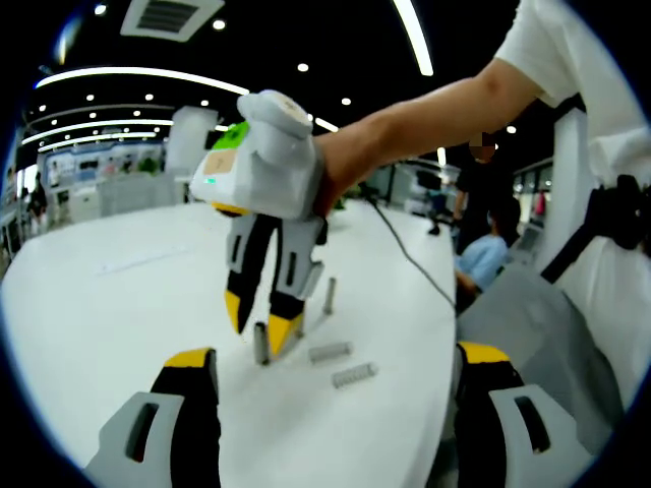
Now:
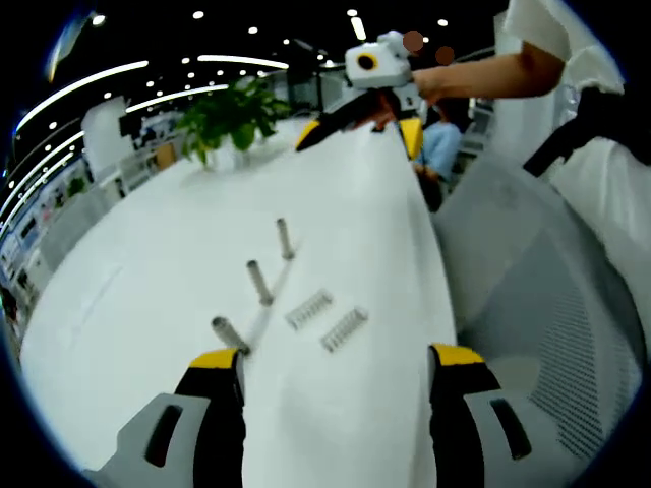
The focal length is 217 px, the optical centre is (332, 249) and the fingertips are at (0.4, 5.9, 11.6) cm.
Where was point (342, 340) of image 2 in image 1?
[349, 383]
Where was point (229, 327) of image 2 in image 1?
[266, 335]
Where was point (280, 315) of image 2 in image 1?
[305, 348]
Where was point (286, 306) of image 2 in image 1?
[313, 343]
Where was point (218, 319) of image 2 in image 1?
[261, 323]
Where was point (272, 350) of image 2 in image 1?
[288, 369]
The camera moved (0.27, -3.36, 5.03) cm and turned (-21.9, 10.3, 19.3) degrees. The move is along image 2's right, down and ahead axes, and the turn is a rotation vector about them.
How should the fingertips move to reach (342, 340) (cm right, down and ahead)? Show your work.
Same point in image 1: (349, 383)
Lens distortion: too large to triangulate
Depth ≈ 19.2 cm
Right of the camera ≈ 1.0 cm
Down from the camera ≈ 8.6 cm
From the fingertips = (right, down, depth) - fingertips = (1.0, 8.6, 19.2) - (0.4, 5.9, 11.6) = (0.6, 2.7, 7.6) cm
Between the fingers? no
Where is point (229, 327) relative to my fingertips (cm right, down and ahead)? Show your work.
Same point in image 1: (266, 335)
Lens distortion: noticeable, but triangulation still works here
With the camera's turn undone = (266, 335) rotated by (21.9, -10.3, -19.3) degrees = (248, 274)
Shift in y = 274 - 327 = -53 px
Pixels from centre = 274 - 249 = 25 px
Depth = (focal length · move down - pixels from centre · move ahead) / shift = (217 · (-3.36) - 25 · 5.03) / (-53) = (-729.12 - 125.75) / (-53) = -854.87 / (-53) = 16.1 cm
Right of the camera ≈ -8.8 cm
Down from the camera ≈ 6.7 cm
From the fingertips = (right, down, depth) - fingertips = (-8.8, 6.7, 16.1) - (0.4, 5.9, 11.6) = (-9.2, 0.8, 4.5) cm
Between the fingers? no
